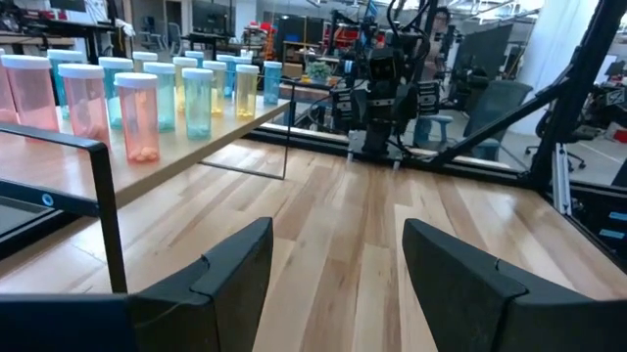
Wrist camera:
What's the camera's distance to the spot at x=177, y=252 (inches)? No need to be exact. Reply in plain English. The distance from the camera to the spot at x=177, y=252 is 14 in.
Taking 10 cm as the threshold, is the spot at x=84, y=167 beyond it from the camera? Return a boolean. true
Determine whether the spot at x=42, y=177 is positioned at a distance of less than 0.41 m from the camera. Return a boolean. true
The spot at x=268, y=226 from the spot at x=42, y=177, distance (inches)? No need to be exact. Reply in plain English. The actual distance between the spot at x=268, y=226 and the spot at x=42, y=177 is close to 7 in.
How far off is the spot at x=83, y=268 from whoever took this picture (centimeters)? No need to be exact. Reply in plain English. The depth of the spot at x=83, y=268 is 32 cm.
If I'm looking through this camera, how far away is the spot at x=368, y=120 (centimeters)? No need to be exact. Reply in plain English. From the viewpoint of this photo, the spot at x=368, y=120 is 57 cm away.
